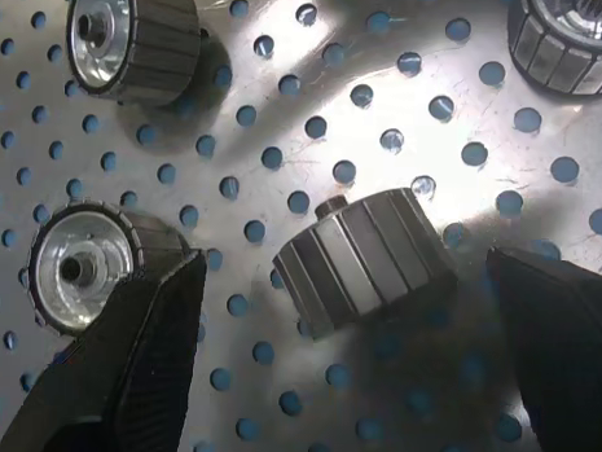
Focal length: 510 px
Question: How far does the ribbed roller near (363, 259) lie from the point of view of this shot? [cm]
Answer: About 10.4 cm.

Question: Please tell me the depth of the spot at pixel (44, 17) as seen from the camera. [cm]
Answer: Roughly 17.6 cm from the viewpoint.

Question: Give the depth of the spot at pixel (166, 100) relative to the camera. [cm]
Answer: Its depth is about 14.7 cm.

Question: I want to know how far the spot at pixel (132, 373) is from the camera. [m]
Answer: I'd say 0.065 m.

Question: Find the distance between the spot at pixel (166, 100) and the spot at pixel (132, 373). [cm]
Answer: roughly 10.1 cm

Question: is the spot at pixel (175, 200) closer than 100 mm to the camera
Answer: Nope.

